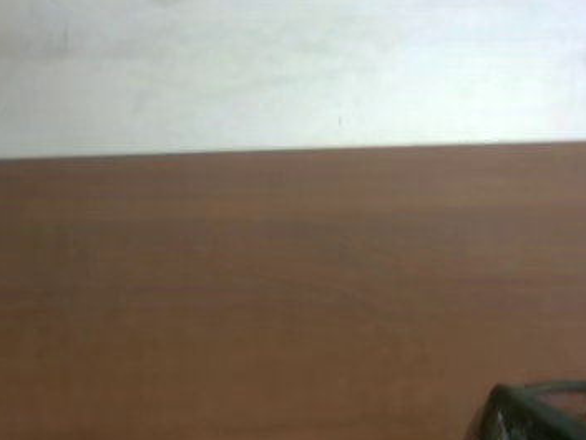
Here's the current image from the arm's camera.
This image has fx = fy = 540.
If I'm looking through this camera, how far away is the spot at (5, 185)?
54.2 centimetres
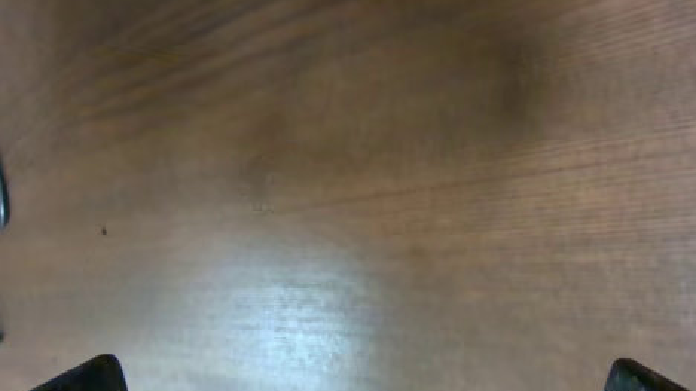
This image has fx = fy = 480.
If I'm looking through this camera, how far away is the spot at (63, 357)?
47.3 centimetres
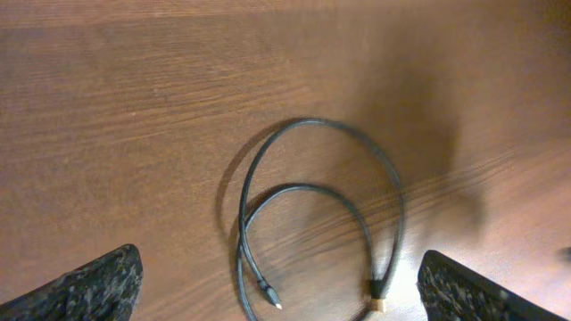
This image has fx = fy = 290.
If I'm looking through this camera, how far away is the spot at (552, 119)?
49.4 centimetres
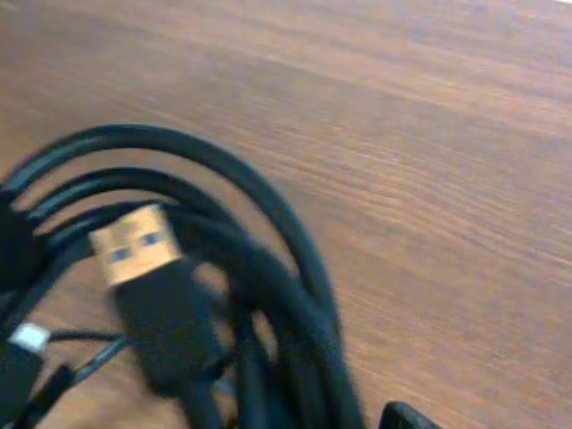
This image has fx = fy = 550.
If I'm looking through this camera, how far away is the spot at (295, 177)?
37.4 centimetres
